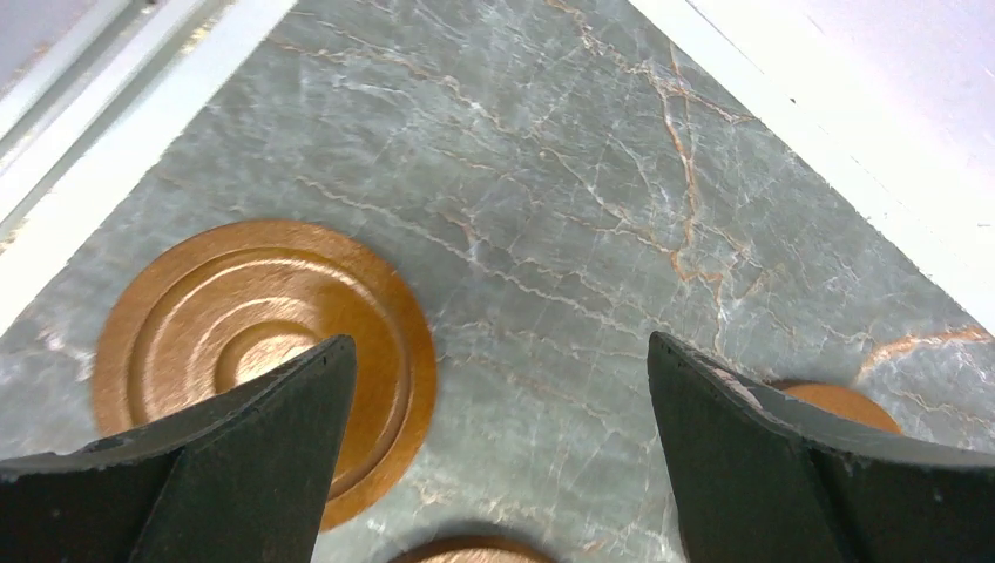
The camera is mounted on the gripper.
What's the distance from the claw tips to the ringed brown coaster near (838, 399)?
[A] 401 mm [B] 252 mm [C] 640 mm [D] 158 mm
[D] 158 mm
